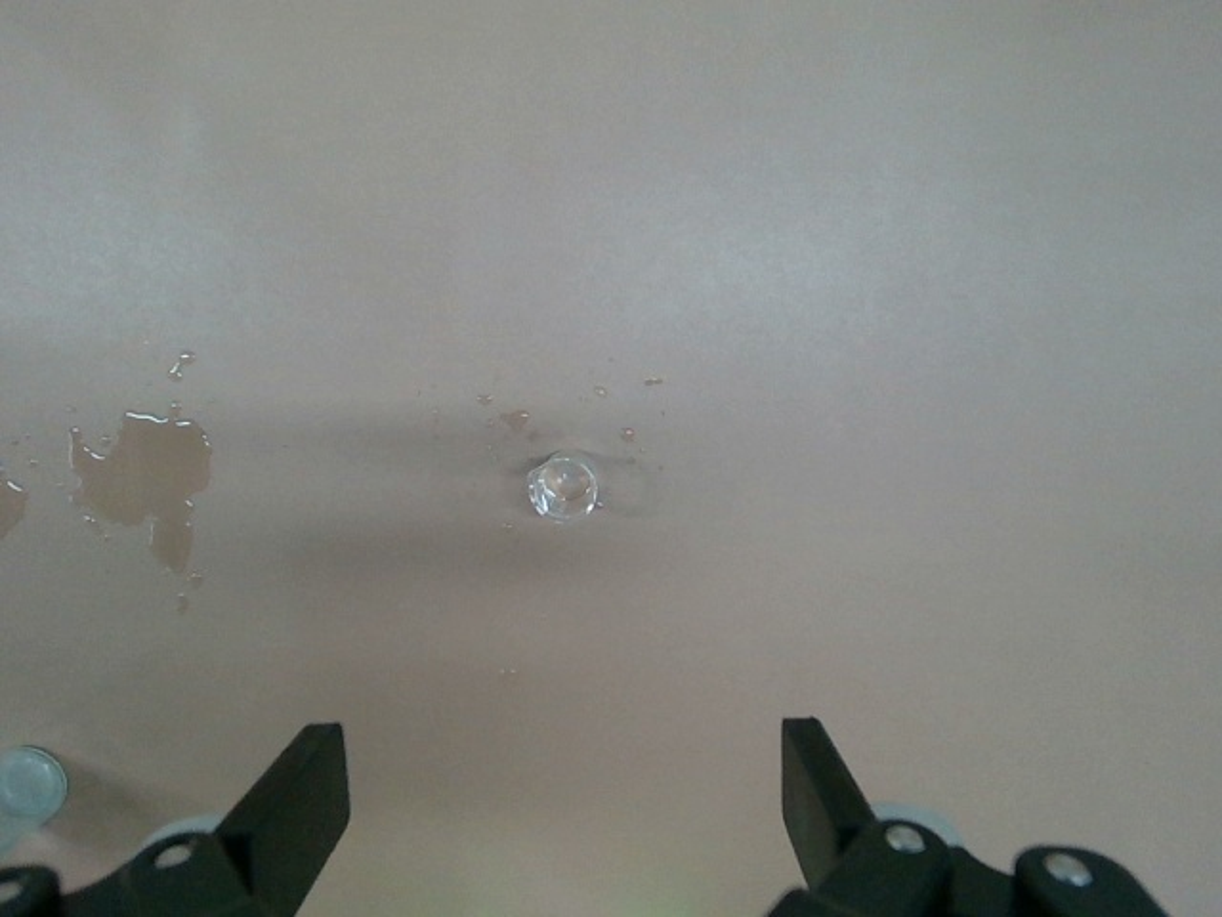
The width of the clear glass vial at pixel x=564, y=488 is 58 millimeters.
